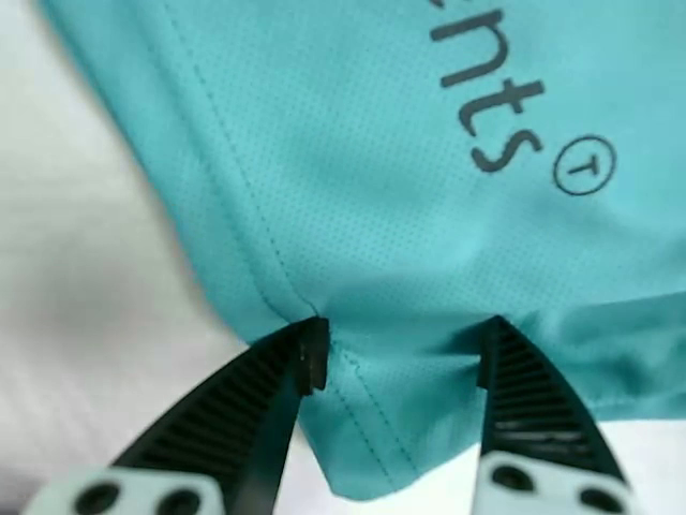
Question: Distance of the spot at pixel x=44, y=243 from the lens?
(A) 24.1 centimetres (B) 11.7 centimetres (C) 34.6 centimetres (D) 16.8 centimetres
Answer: B

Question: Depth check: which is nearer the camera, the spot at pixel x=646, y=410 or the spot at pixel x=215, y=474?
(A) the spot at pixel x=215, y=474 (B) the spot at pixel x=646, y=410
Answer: A

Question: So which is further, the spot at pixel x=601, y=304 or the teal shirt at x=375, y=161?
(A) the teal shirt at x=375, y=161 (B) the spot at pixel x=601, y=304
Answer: B

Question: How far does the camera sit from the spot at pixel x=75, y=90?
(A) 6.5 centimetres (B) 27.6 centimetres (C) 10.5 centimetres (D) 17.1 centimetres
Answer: C

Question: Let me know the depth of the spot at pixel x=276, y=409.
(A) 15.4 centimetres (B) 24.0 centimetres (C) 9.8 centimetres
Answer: C

